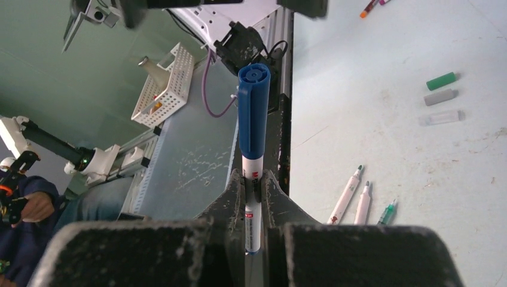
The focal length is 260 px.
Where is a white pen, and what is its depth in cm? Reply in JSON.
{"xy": [335, 217], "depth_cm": 33.1}
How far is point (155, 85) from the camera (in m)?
1.04
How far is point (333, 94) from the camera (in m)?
0.46
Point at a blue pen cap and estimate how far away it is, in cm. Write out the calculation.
Pixel: (254, 75)
Edge pixels: (238, 110), (267, 112)
Span in the image = √((267 − 238)² + (112 − 110)²) = 29 px
Actual span ≈ 1.1 cm
Depth = focal length × actual span / span in the image = 260 × 1.1 / 29 = 9.9 cm
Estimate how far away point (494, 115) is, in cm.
28.1
